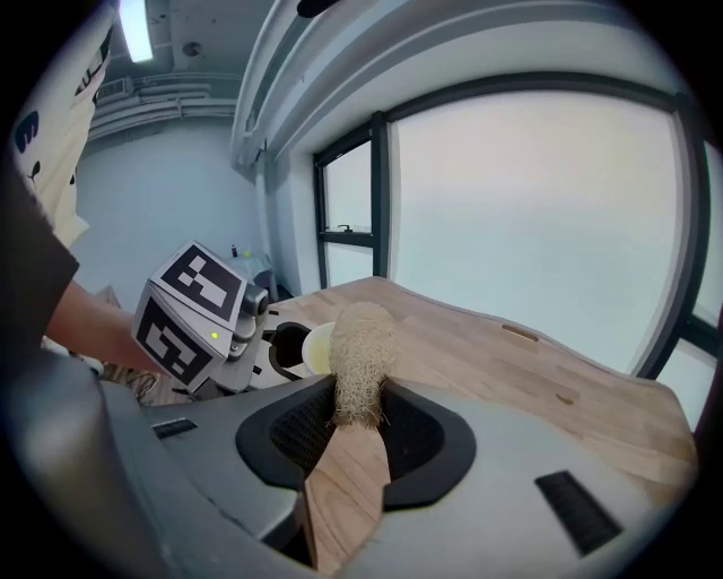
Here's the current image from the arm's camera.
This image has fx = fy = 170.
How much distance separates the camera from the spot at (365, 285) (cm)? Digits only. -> 76.1
